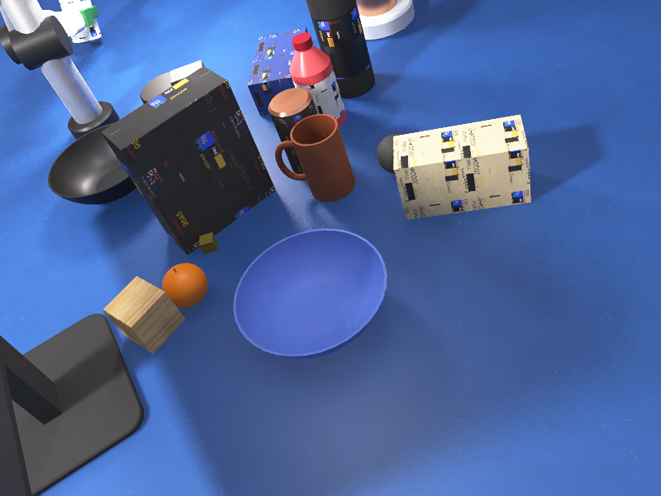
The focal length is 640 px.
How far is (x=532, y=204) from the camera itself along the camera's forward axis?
832 mm

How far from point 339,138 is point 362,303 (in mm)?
240

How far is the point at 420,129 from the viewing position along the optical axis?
994 mm

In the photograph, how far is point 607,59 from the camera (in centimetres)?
98.8

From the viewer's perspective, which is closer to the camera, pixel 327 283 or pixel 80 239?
pixel 327 283

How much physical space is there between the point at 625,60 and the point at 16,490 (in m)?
0.974

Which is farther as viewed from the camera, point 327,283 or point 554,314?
point 327,283

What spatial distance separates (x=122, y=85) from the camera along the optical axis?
4.411 ft

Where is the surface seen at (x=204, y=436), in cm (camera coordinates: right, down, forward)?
(-14.4, 21.6, 72.9)

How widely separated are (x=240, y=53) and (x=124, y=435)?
835mm

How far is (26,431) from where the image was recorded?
31.02 inches

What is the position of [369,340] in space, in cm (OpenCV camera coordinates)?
(4.7, 11.0, 75.8)

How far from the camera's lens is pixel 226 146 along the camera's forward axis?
89.0 centimetres

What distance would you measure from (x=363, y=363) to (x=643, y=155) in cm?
46.5

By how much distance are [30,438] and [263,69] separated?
0.685 meters

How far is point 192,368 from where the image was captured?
79.9 cm

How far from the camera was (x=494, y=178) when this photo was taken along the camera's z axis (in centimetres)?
80.8

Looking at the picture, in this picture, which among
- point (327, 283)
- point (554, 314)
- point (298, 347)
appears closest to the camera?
point (554, 314)

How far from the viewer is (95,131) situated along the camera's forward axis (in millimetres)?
1133

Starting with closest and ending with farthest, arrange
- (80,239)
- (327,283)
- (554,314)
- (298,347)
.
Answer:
(554,314), (298,347), (327,283), (80,239)

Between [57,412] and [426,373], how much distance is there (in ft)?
1.498

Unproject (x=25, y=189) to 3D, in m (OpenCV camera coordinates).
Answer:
(-0.563, -0.107, 1.174)

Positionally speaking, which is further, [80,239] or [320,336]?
[80,239]
